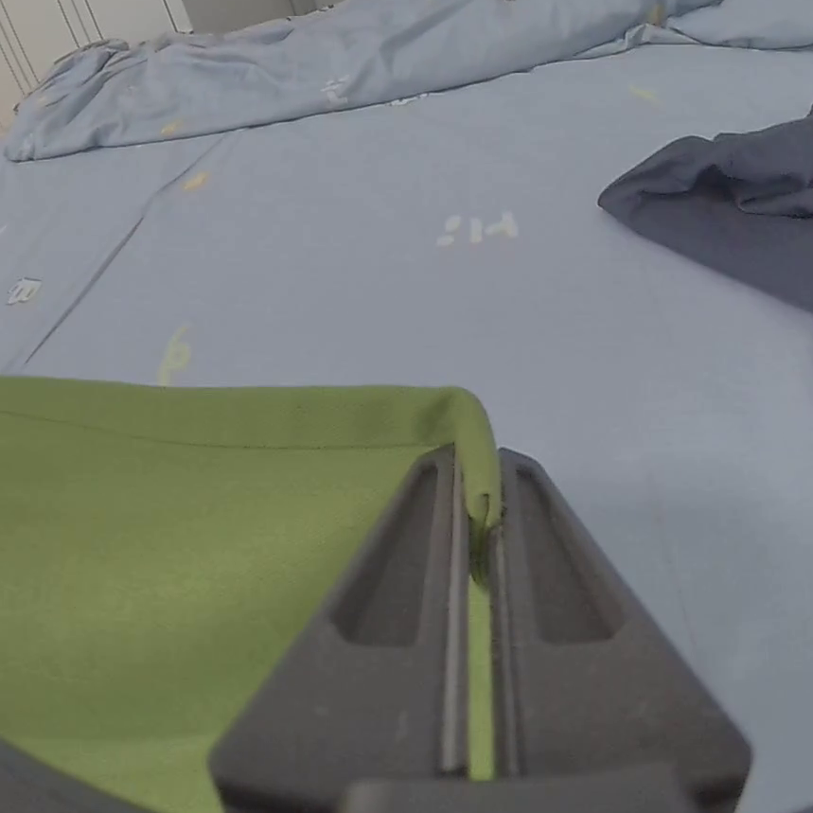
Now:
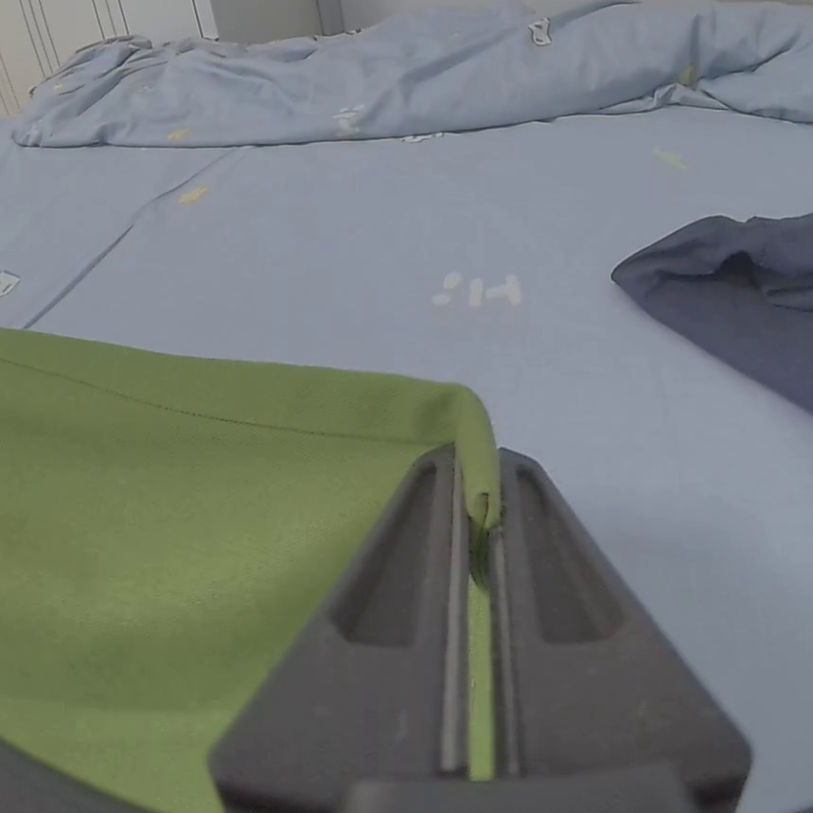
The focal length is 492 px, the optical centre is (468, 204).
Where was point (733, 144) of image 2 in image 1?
[703, 75]
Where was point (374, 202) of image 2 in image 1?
[370, 163]
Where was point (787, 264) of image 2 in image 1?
[755, 173]
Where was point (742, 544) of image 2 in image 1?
[737, 419]
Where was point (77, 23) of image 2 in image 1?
[49, 35]
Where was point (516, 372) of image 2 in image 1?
[519, 294]
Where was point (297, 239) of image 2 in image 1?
[303, 206]
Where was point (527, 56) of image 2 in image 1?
[499, 11]
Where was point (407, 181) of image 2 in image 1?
[398, 141]
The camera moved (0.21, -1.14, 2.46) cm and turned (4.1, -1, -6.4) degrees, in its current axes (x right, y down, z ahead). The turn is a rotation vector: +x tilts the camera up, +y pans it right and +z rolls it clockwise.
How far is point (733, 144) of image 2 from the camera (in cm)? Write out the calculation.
In image 1: (703, 75)
Lens distortion: too large to triangulate
Estimated depth ≈ 42.3 cm
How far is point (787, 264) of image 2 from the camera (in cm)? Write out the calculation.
In image 1: (755, 173)
Lens distortion: too large to triangulate
Estimated depth ≈ 21.3 cm
